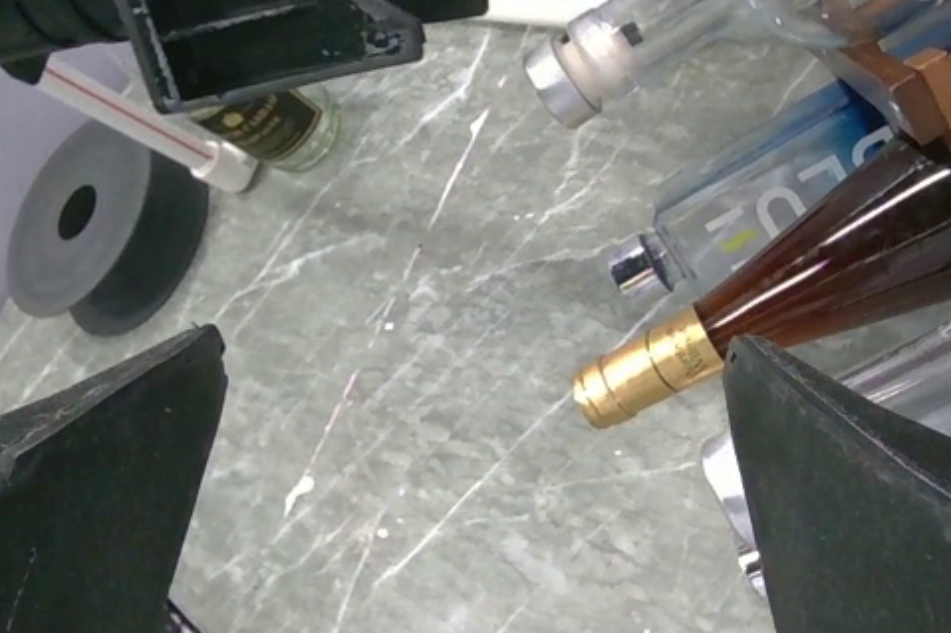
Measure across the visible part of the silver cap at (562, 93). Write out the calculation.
Real size ≈ 3.1 cm
Edges: (532, 50), (582, 122)
Size in pixels = sqrt((582 - 532)^2 + (122 - 50)^2) = 88 px
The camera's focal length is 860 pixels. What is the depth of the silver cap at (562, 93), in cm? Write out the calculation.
Distance = focal length * real size / size in pixels = 860 * 3.1 / 88 = 30.3 cm
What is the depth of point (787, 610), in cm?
11.5
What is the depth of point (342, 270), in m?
0.668
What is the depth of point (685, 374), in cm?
34.0
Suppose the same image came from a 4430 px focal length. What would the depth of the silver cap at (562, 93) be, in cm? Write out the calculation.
Distance = focal length * real size / size in pixels = 4430 * 3.1 / 88 = 156.1 cm
